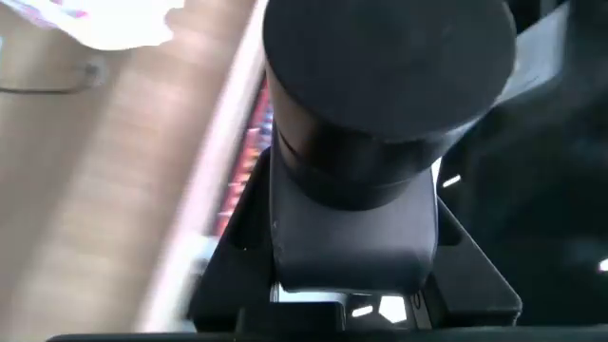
- Tell me the distance from the viewpoint to pixel (192, 73). [cm]
- The camera is 65.3 cm from pixel (192, 73).
- Pixel (221, 162) vs pixel (145, 221): is the first one farther from the camera?
- no
- Work out how far pixel (221, 162) is from pixel (5, 235). [cm]
- Approximately 33.5 cm.
- In this picture, how far from the camera is pixel (146, 183) (cm)?
- Somewhere near 60.2 cm.
- What is the depth value of pixel (140, 84) (cm)?
- Maybe 63.1 cm.
- Can you tell how far pixel (72, 144) is from the camera (cm)?
- Roughly 53.6 cm from the viewpoint.
- Need depth of pixel (5, 235) from the camera. [cm]
- Somewhere near 45.6 cm.
- Measure the straight-line distance from pixel (140, 84) to pixel (146, 183). [cm]
- Around 20.8 cm.
